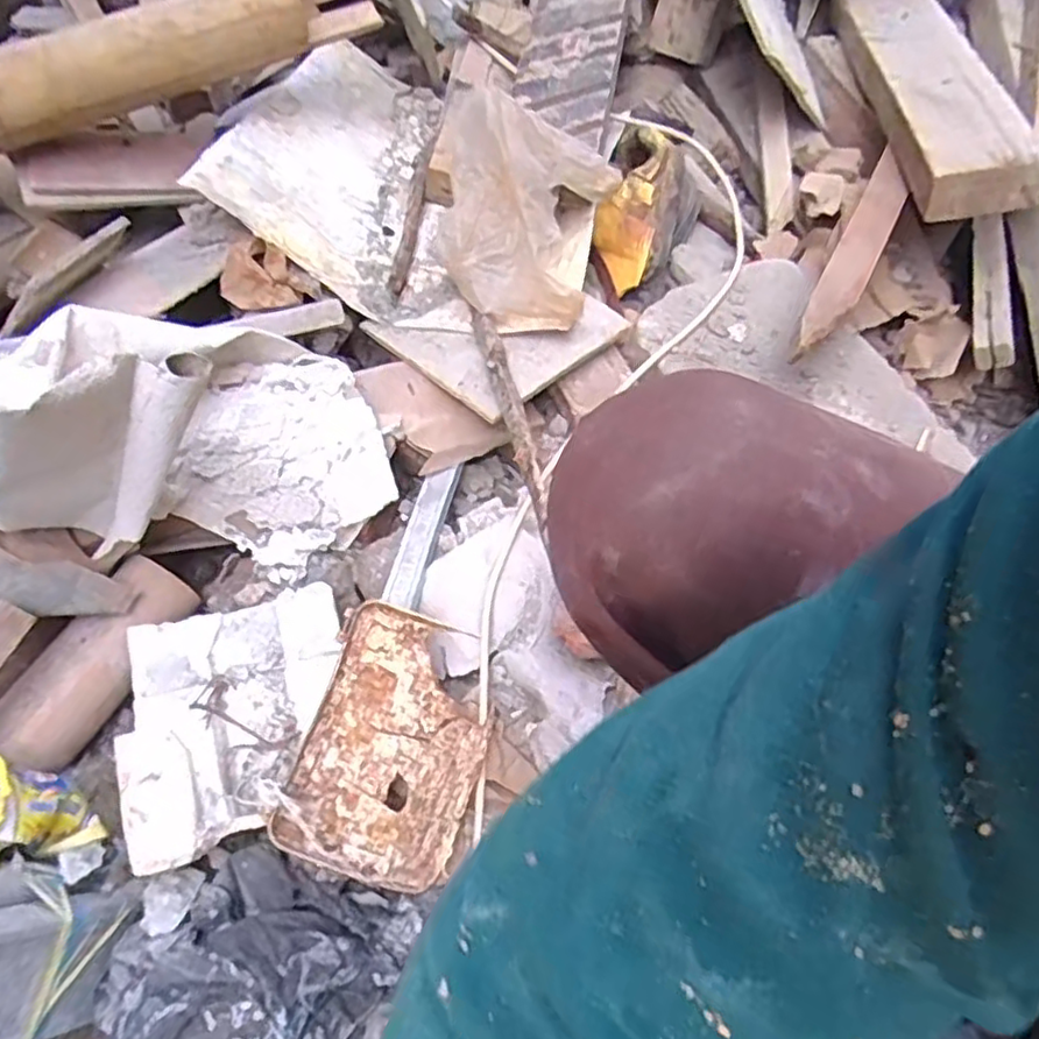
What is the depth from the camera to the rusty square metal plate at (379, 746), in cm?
58.0
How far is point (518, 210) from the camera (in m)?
0.675
